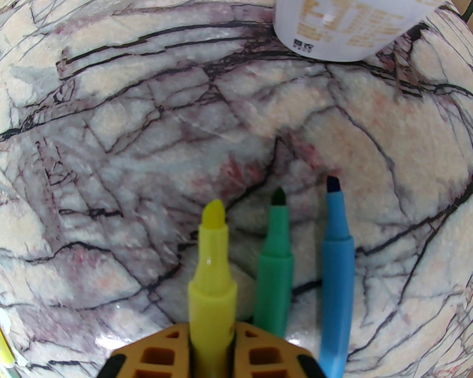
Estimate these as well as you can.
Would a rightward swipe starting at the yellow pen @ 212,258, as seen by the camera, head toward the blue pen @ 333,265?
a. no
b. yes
b
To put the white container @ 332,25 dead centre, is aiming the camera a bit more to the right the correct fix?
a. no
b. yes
b
